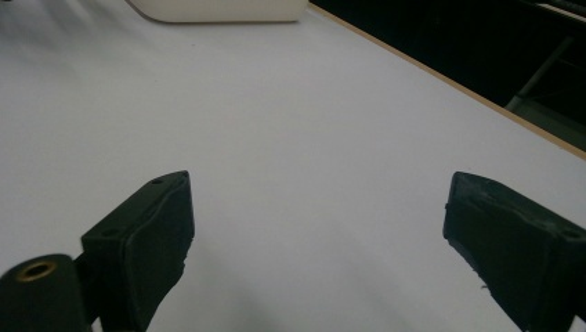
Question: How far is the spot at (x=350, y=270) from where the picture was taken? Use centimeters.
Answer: 16.1

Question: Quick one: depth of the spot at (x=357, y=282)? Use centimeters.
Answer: 15.6

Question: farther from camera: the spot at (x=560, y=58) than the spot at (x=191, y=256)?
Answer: Yes.

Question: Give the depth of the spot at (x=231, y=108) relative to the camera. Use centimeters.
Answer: 24.7

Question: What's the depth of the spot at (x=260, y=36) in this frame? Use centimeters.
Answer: 38.1

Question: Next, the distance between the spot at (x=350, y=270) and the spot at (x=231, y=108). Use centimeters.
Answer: 15.6

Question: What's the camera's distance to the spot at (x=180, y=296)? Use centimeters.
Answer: 13.1

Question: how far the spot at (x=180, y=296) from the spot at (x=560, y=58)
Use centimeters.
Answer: 169.7

